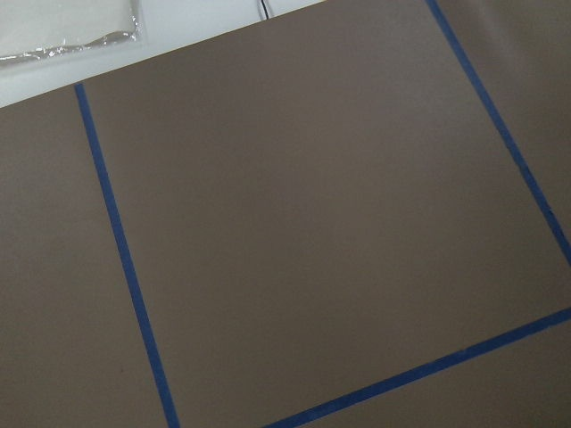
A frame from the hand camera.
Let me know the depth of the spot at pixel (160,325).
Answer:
Around 39.1 centimetres.
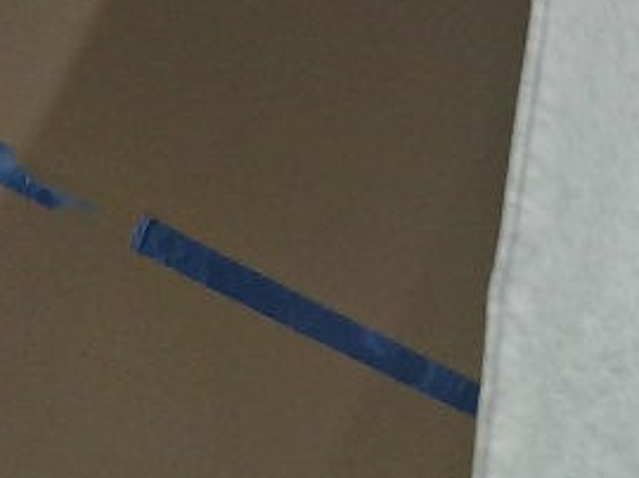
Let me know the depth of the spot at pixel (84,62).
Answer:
Around 30.3 centimetres.
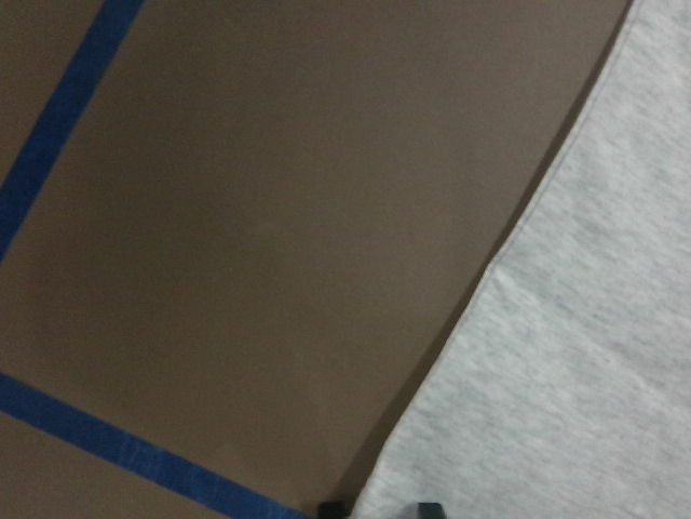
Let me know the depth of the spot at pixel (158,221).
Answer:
Around 14.4 centimetres.
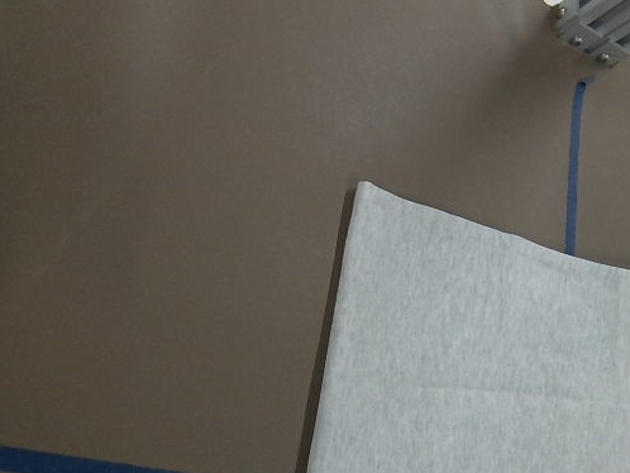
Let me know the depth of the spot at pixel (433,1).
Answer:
Around 42.9 centimetres.
